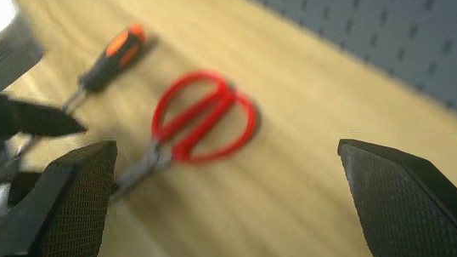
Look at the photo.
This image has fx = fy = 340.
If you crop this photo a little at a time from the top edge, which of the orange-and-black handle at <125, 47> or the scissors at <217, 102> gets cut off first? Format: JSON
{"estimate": "the orange-and-black handle"}
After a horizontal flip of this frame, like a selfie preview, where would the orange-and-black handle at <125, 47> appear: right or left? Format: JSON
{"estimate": "right"}
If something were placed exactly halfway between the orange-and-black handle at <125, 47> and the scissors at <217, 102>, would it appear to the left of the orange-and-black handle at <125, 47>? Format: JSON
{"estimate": "no"}
